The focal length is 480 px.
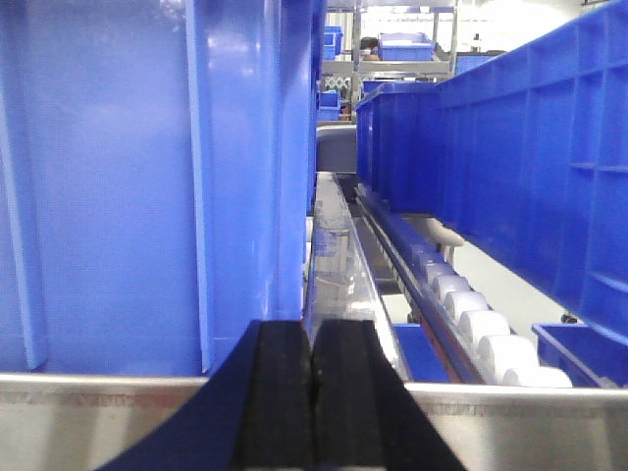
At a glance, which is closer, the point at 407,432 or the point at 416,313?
the point at 407,432

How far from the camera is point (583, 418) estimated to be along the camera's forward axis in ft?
0.671

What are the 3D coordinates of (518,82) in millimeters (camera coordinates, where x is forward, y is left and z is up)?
(361, -159, 97)

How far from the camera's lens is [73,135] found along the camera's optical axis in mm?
190

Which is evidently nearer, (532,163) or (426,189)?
(532,163)

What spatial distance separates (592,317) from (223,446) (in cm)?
24.5

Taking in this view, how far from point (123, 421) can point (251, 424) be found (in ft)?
0.472

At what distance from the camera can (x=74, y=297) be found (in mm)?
210

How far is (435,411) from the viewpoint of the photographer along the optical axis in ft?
0.662

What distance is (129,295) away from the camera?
0.209m

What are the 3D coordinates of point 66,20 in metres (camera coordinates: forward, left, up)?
(0.178, 0.086, 0.071)

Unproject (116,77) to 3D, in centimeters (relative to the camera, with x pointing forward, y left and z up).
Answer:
(18.2, 6.9, 5.1)

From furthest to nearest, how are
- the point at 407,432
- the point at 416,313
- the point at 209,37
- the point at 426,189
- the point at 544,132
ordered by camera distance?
1. the point at 426,189
2. the point at 416,313
3. the point at 544,132
4. the point at 209,37
5. the point at 407,432

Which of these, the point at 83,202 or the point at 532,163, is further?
the point at 532,163

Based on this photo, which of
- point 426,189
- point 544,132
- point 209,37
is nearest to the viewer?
point 209,37

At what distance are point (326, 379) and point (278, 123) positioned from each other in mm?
136

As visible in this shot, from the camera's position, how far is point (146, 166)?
192 mm

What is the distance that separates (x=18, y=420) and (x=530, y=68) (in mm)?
358

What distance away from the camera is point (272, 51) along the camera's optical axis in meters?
0.188

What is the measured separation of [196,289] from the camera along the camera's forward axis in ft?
0.682

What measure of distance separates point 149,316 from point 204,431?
152mm

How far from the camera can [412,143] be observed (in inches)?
24.47

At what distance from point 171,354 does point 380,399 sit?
16.0 centimetres
